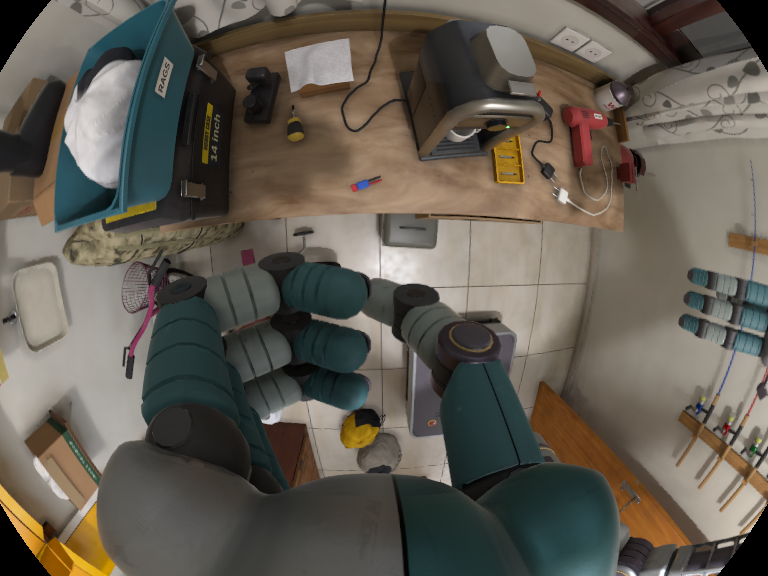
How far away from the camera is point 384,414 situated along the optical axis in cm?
153.2

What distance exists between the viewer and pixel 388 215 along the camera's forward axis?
1.058 m

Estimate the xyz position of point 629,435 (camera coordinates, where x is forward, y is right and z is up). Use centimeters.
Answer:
(90.7, 145.2, -87.2)

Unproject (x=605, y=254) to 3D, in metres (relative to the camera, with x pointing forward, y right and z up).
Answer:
(1.263, 1.405, 0.213)

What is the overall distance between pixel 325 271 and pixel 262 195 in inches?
19.82

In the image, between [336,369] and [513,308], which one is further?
[513,308]

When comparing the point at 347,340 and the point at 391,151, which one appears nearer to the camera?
the point at 347,340

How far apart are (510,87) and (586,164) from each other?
1.508 ft

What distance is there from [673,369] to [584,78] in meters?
1.365

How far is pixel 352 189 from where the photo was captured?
1.717 feet

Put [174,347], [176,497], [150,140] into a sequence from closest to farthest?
1. [176,497]
2. [174,347]
3. [150,140]

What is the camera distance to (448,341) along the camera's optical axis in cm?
12.8

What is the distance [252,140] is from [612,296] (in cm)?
190.1

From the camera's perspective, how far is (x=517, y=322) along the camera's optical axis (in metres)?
1.479

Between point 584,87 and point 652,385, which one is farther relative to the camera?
point 652,385

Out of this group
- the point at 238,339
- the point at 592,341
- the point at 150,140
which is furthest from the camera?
the point at 592,341

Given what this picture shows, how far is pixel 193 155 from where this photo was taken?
1.123 feet

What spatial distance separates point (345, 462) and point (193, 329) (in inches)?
81.52

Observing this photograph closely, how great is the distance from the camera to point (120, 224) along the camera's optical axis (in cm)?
29.4

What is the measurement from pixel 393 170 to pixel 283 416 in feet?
5.442

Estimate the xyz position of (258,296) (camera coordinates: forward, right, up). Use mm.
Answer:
(116, -59, -4)

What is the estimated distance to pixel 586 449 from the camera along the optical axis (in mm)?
1008

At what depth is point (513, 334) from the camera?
3.892 feet
